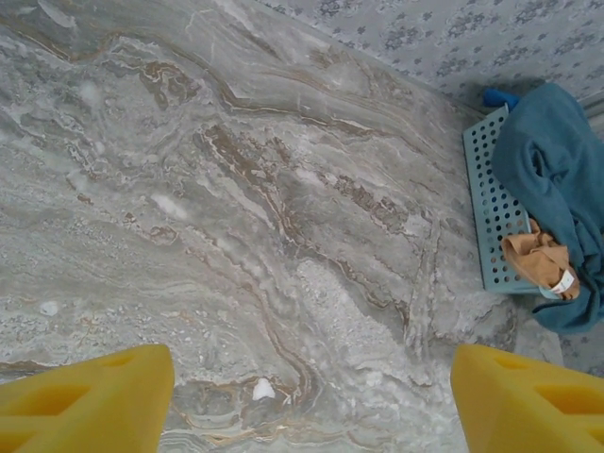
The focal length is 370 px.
Prompt: What distance is there between the blue cloth at (552, 160) and the light-blue perforated plastic basket at (483, 193)?
[A] 71mm
[B] 100mm
Response: B

Prompt: How far is the spot at (310, 411) to the spot at (196, 353)?
[A] 347mm
[B] 246mm
[C] 175mm
[D] 124mm
Response: D

Prompt: From the camera's point of view, which is nearer: the spot at (310, 411) or the blue cloth at (552, 160)?
[A] the spot at (310, 411)
[B] the blue cloth at (552, 160)
Response: A

Prompt: What depth does the camera see the light-blue perforated plastic basket at (483, 193) at?
[A] 279mm
[B] 564mm
Response: B

Prompt: Relative to the camera, is the spot at (263, 132) nearer than the spot at (386, 106)?
[A] No
[B] Yes
Response: B

